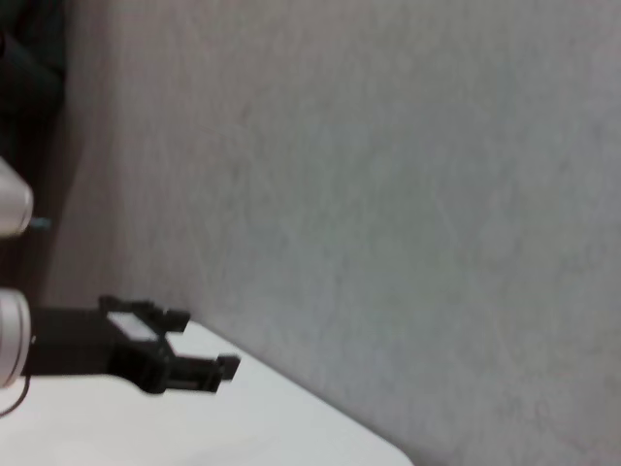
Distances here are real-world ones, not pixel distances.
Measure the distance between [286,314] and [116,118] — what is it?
20.17 inches

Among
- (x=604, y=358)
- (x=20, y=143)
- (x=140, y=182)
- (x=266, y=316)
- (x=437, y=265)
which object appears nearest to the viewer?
(x=604, y=358)

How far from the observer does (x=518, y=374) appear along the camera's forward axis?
0.58 metres

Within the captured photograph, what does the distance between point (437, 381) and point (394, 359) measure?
57 mm

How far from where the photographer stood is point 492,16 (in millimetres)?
589

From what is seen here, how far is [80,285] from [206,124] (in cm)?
47.6

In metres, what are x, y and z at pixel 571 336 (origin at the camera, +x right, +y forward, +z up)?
(0.235, 0.548, -0.094)

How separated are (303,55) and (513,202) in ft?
1.11

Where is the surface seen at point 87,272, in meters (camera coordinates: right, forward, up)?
(-0.437, 1.129, -0.072)

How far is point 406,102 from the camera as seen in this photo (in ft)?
2.15

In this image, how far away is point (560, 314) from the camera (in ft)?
1.82

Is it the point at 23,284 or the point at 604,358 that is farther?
the point at 23,284

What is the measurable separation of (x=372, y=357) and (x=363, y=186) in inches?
7.99

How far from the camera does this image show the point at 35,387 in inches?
24.39

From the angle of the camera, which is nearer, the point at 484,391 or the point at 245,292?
the point at 484,391

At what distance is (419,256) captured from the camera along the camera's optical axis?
65.0 cm

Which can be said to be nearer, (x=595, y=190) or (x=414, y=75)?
(x=595, y=190)

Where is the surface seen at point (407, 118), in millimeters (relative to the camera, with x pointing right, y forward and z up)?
(100, 656, 129)

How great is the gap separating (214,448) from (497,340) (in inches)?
11.87

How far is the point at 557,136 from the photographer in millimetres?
552

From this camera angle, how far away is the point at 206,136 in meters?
0.89

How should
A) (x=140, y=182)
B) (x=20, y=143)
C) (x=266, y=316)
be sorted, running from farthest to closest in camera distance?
1. (x=20, y=143)
2. (x=140, y=182)
3. (x=266, y=316)

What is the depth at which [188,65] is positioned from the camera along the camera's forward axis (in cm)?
90.9
